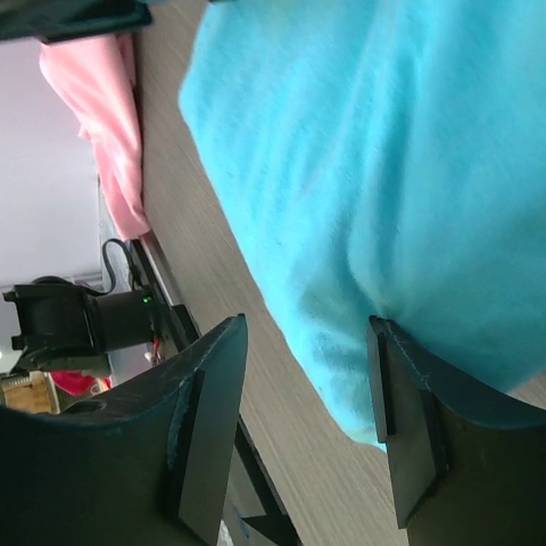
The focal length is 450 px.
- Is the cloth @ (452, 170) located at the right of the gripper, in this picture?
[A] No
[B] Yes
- B
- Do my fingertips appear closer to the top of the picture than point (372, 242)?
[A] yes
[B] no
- B
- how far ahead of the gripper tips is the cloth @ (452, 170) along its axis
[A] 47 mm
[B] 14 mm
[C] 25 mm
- B
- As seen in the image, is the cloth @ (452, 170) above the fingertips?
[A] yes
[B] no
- A
